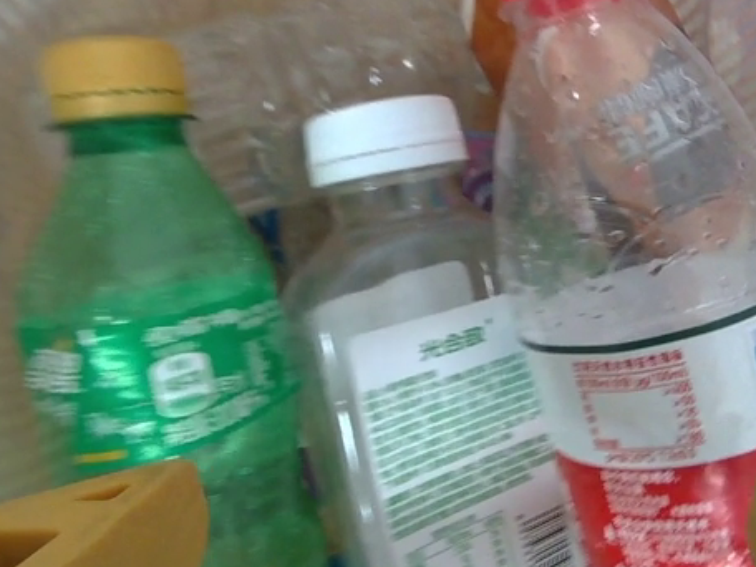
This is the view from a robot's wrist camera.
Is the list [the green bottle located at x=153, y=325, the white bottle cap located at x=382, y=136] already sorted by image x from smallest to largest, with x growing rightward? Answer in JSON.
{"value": "yes"}
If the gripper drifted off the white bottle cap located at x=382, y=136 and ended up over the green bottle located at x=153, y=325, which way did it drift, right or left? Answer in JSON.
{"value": "left"}
